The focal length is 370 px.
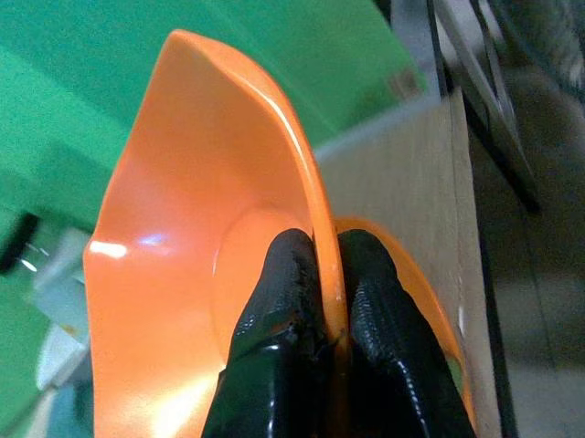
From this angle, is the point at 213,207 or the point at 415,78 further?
the point at 415,78

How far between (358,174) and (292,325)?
0.24m

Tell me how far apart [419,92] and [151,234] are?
0.22m

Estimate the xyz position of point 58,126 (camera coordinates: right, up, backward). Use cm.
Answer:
(-22.0, 8.4, -34.2)

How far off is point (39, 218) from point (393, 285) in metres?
0.61

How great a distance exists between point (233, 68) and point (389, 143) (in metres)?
0.20

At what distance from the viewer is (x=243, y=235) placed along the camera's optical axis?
0.559 ft

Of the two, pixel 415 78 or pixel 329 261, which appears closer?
pixel 329 261

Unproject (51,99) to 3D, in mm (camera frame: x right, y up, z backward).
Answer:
(-205, 100, -311)

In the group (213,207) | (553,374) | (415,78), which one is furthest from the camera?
(553,374)

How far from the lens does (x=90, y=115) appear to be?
0.32 metres

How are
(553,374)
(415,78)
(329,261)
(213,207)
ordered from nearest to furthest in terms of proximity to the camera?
1. (329,261)
2. (213,207)
3. (415,78)
4. (553,374)

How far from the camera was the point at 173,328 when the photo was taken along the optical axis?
20.4cm

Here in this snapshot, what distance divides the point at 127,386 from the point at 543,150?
0.96 meters

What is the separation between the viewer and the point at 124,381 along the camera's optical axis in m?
0.20

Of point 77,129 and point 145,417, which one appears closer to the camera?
point 145,417

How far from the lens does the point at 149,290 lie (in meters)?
0.21

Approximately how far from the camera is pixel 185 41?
11.7 centimetres

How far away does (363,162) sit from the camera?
29.2 centimetres

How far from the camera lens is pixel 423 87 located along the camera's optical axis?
27.7 cm

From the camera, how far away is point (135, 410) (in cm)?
19.2

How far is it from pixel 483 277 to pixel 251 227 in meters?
0.14

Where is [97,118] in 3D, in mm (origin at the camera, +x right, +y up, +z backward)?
(-172, 86, -322)
